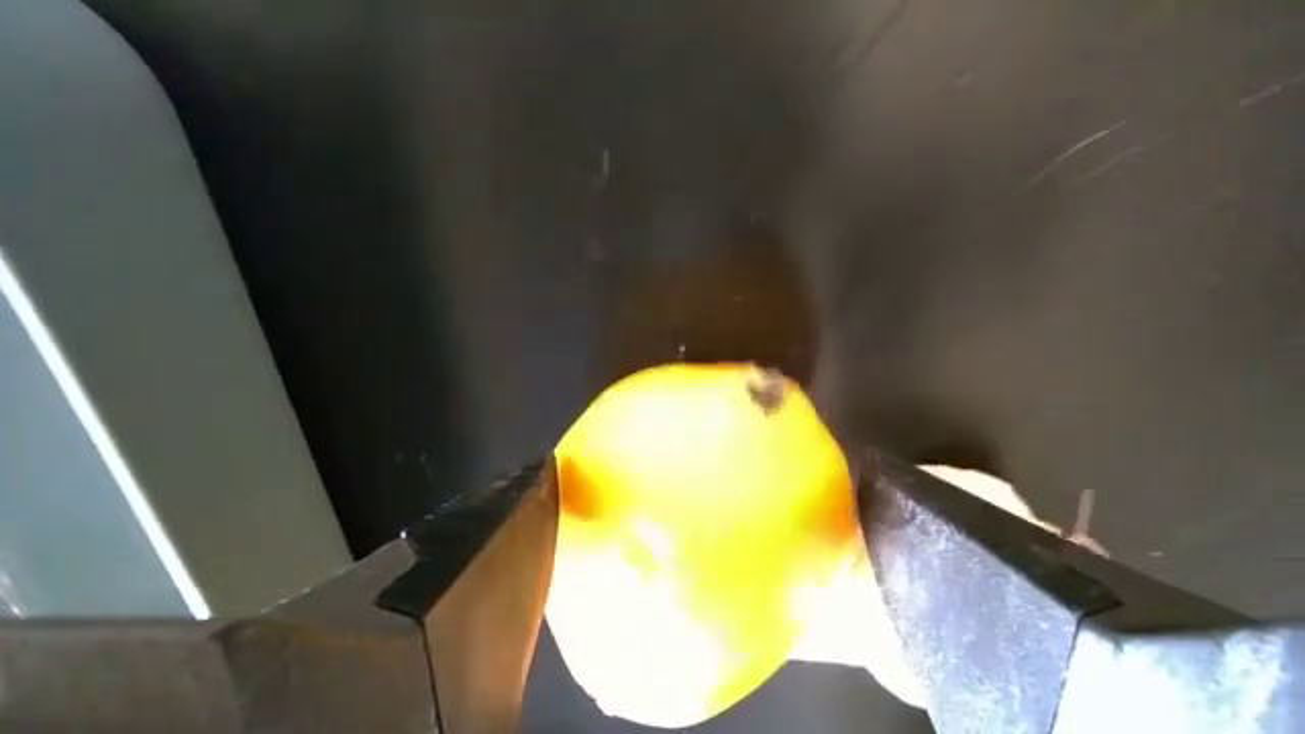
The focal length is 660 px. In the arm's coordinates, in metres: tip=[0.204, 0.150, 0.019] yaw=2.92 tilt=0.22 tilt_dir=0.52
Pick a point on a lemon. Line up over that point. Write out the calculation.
Lemon: pixel (704, 533)
Spot straight below the gripper: (717, 487)
Offset right in the picture ≈ -0.001 m
Offset up in the picture ≈ 0.005 m (measured in the arm's xy plane; from this camera angle, the point appears below the landing spot)
Picture right, in the arm's axes = (cos(yaw), sin(yaw)) = (cos(2.92), sin(2.92)) = (-0.976, 0.220)
Picture up, in the arm's axes = (-sin(yaw), cos(yaw)) = (-0.220, -0.976)
Move = offset right × picture right + offset up × picture up = -0.001 × (-0.976, 0.220) + 0.005 × (-0.220, -0.976) = (0.000, -0.005) m
Goal = tip + move = (0.204, 0.150) + (0.000, -0.005) = (0.204, 0.145) m
Length of the move = √(0.000² + (-0.005)²) = 0.005 m
Already lined up (within 0.02 m)? 0.005 < 0.02, so yes
